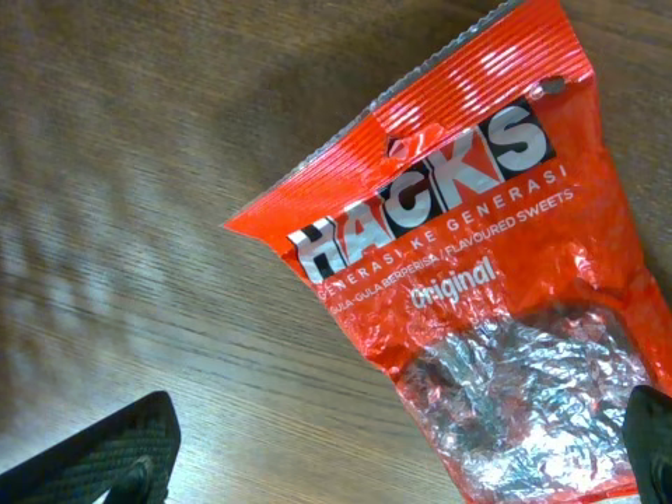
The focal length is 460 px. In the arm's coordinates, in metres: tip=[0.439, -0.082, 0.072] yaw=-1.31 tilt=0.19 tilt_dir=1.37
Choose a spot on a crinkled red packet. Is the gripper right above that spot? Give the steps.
Crinkled red packet: pixel (448, 223)
Spot straight below the gripper: (429, 303)
Error right in the image ≈ 0.005 m
Error up in the image ≈ 0.027 m
Image right, in the arm's axes = (cos(yaw), sin(yaw)) = (cos(-1.31), sin(-1.31)) = (0.258, -0.966)
Image up, in the arm's axes = (-sin(yaw), cos(yaw)) = (0.966, 0.258)
Move = error right × image right + error up × image up = 0.005 × (0.258, -0.966) + 0.027 × (0.966, 0.258) = (0.027, 0.002) m
New position = tip + move = (0.439, -0.082) + (0.027, 0.002) = (0.466, -0.080) m
Distance to move = √(0.027² + 0.002²) = 0.027 m
Lined up (within 0.02 m)? 0.027 ≥ 0.02, so no
